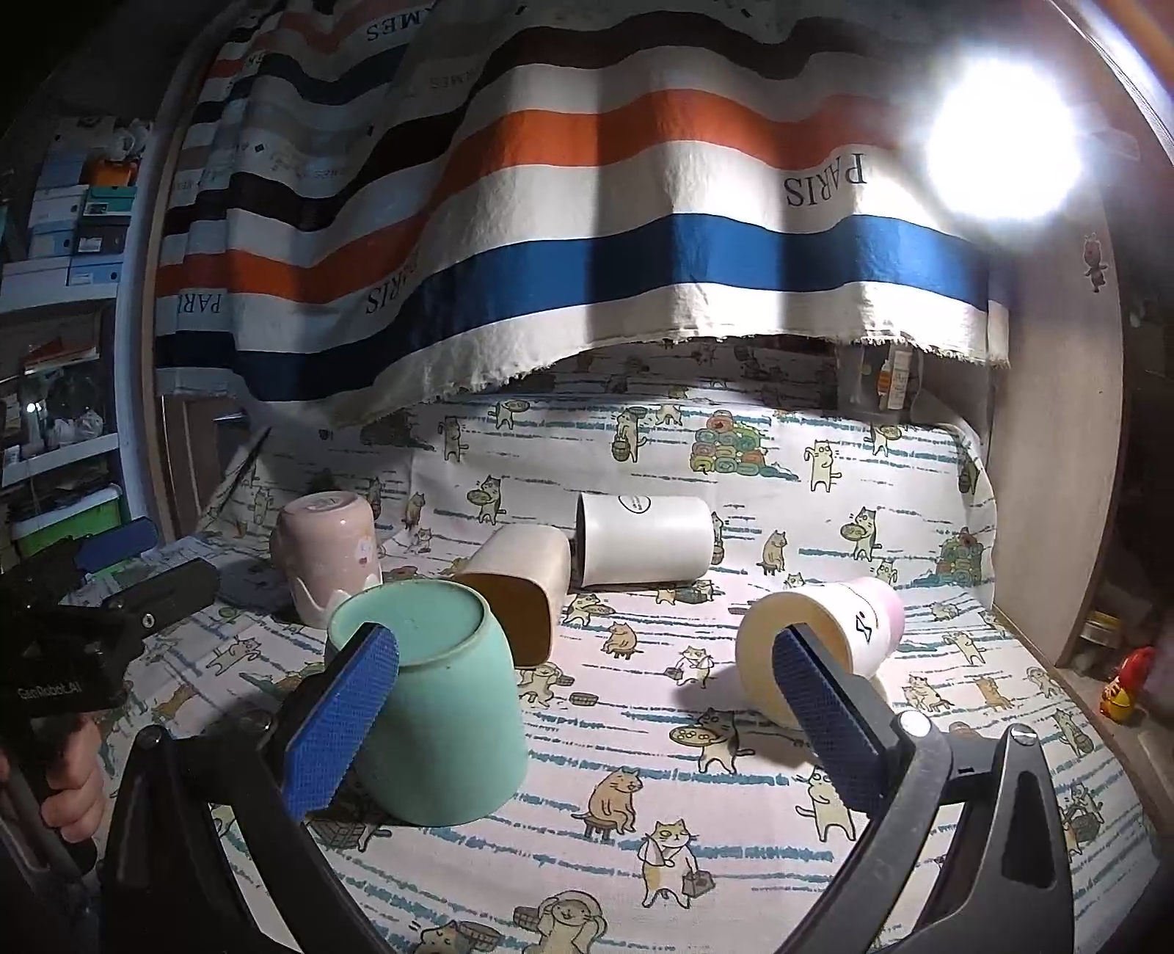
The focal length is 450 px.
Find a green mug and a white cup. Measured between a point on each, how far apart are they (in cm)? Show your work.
Green mug: pixel (442, 756), depth ≈ 14.6 cm
White cup: pixel (629, 538), depth ≈ 35.9 cm
Offset across the image ≈ 11.2 cm
Depth offset = 35.9 - 14.6 = 21.3 cm
Straight-line distance = √(offset across the image² + depth offset²) = √(11.2² + 21.3²) = 24.1 cm
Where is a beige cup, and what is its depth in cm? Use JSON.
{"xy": [323, 544], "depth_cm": 28.5}
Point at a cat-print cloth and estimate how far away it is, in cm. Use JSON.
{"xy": [666, 820], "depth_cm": 16.1}
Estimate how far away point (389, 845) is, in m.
0.14
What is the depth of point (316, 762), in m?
0.06
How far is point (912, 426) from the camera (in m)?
0.38
